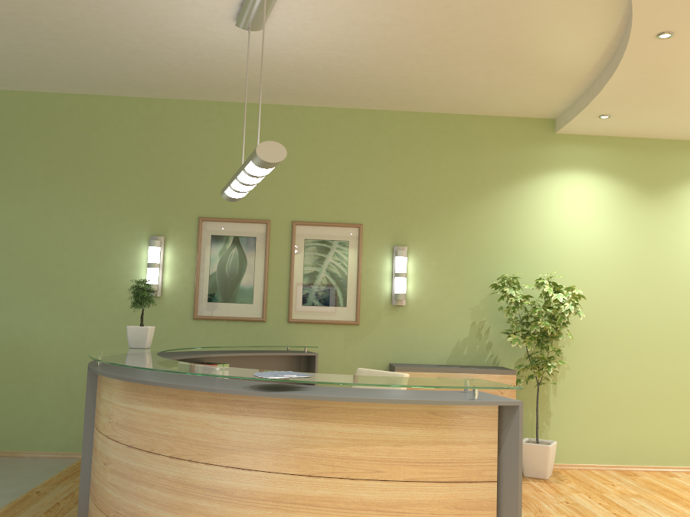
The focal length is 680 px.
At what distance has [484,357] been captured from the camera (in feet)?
21.9

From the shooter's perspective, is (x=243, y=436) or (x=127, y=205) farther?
(x=127, y=205)

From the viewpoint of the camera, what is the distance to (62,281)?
6.54m

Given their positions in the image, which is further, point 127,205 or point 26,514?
point 127,205

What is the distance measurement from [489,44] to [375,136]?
191 cm

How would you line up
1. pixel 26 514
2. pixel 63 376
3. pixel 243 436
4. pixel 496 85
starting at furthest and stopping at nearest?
pixel 63 376 → pixel 496 85 → pixel 26 514 → pixel 243 436

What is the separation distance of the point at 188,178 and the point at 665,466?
216 inches

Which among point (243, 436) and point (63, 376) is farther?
point (63, 376)

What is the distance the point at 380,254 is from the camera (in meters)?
6.71

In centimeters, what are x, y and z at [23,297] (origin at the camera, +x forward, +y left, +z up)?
(651, 306, -38)

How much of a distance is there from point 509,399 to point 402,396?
1.54 ft

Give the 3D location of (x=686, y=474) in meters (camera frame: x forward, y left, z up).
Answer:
(6.56, -3.31, -2.10)

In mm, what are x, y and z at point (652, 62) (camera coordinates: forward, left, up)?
(4948, -2254, 1442)

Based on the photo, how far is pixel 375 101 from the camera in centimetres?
657

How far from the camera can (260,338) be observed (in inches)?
259

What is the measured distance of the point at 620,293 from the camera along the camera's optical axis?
6.80m

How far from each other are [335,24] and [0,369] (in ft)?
14.7

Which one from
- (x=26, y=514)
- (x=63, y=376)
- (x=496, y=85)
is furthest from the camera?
(x=63, y=376)

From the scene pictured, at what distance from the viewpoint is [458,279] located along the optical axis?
673 cm

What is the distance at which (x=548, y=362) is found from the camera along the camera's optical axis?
250 inches

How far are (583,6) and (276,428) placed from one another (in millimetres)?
3383

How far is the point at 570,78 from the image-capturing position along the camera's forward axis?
18.9 ft

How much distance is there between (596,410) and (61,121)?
235 inches
